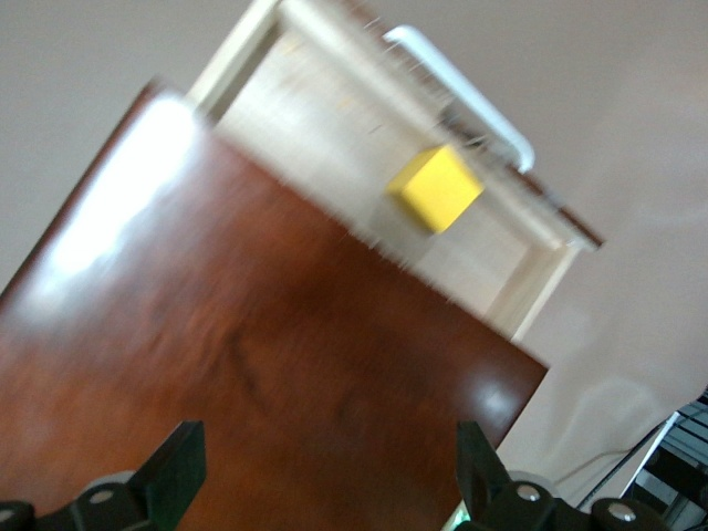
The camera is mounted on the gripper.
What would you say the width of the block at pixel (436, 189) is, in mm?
Around 64 millimeters.
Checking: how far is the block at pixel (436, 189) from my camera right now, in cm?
Around 36.0 centimeters.
